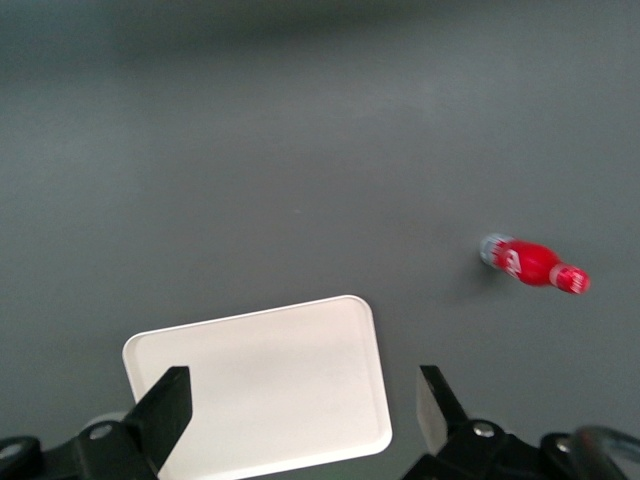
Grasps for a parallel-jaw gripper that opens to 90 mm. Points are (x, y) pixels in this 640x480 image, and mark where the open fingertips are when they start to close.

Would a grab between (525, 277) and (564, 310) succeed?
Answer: No

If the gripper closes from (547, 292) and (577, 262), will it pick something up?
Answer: Yes

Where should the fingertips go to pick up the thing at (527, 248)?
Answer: [[558, 292], [564, 259]]

